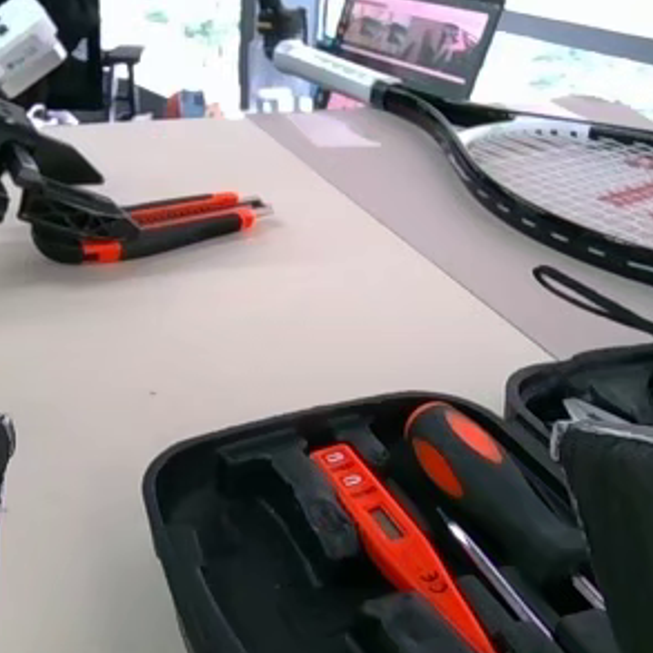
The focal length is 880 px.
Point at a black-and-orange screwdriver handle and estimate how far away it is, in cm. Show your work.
Position in the image: (493, 500)
Endpoints: (462, 524), (519, 471)
Size in the image = sqrt((519 - 462)**2 + (524 - 471)**2) = 78 px
Actual size ~ 2.7 cm
Distance from the camera = focal length * actual size / size in the image = 880 * 2.7 / 78 = 30.5 cm
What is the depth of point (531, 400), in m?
0.36
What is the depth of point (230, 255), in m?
0.54
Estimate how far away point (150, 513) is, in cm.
28.6
